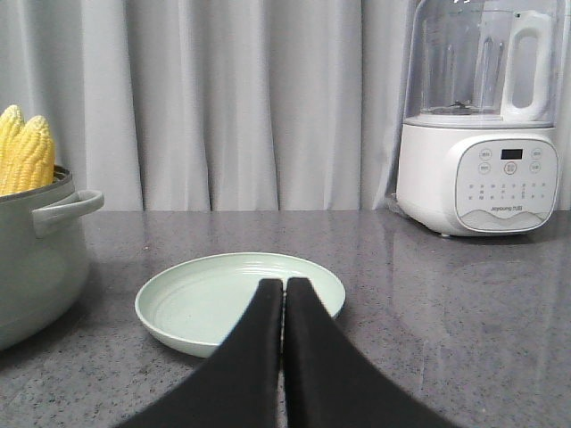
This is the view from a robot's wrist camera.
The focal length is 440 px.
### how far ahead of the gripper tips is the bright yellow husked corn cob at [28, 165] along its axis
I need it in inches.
12.2in

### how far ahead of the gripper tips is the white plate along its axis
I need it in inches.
10.9in

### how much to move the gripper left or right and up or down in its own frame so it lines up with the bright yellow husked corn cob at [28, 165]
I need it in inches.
left 9.5in; down 2.0in

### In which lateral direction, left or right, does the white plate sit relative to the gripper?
left

